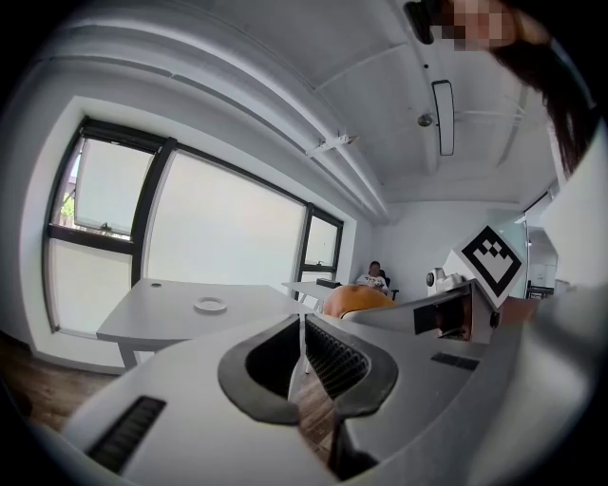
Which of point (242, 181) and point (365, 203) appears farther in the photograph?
point (365, 203)

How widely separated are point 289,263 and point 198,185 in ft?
4.302

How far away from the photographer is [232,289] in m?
0.857

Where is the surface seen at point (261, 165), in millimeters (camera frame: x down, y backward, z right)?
(-678, -1146, -370)

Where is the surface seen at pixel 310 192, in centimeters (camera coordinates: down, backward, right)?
(-57.0, -156.6, 7.2)

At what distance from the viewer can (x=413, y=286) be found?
91.23 inches

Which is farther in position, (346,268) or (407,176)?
(407,176)

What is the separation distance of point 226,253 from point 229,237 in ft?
0.509

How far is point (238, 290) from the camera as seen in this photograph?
0.849 m

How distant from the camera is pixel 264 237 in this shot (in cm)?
154.0

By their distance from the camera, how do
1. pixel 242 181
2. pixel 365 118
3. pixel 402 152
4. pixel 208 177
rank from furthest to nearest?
pixel 402 152
pixel 365 118
pixel 242 181
pixel 208 177

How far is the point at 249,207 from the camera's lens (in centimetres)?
139.0

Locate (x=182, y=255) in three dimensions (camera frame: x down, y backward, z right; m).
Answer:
(0.111, -0.977, -1.000)

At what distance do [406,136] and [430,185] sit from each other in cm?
124.8

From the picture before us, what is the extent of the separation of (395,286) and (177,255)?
133.34 inches

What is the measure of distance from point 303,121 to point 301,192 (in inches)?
30.52

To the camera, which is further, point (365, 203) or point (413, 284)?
point (413, 284)

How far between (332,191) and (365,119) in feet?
4.422

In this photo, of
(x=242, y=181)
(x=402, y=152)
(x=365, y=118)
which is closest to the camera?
(x=242, y=181)

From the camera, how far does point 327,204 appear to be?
72.85 inches

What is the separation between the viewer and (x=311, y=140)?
104.1 cm

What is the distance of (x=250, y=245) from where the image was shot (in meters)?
1.426

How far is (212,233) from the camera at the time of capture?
115.0 centimetres
